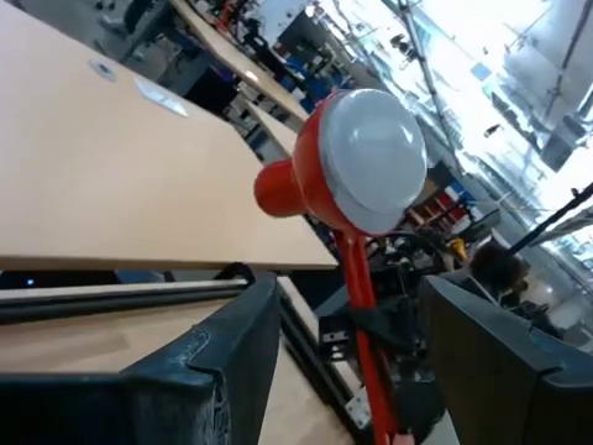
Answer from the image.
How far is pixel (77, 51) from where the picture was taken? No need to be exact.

1033 millimetres

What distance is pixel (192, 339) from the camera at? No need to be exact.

71 millimetres

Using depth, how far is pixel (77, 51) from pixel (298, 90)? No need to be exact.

3915 millimetres

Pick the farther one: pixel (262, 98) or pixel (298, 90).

pixel (298, 90)

